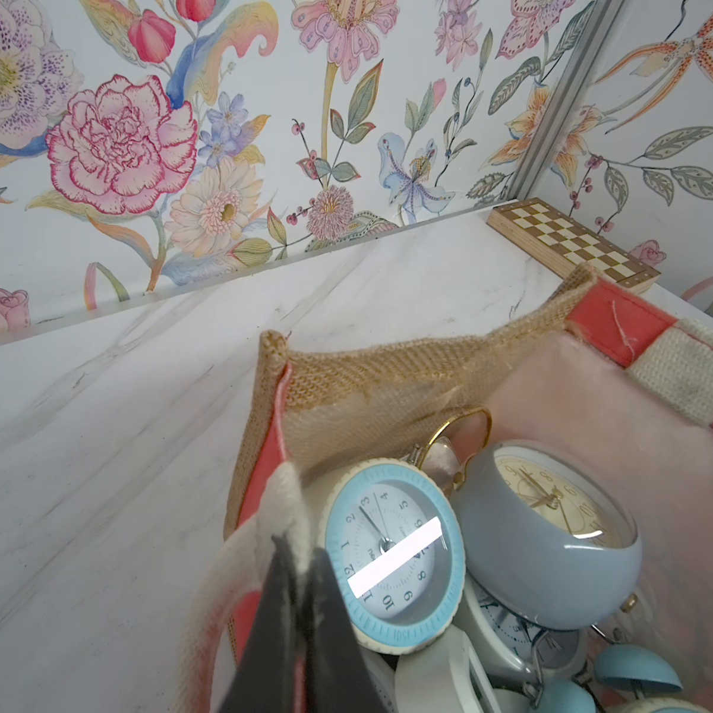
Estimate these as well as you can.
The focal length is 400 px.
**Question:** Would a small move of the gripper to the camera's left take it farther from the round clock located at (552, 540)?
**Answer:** yes

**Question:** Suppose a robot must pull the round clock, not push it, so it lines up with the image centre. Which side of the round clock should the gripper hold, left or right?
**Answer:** left

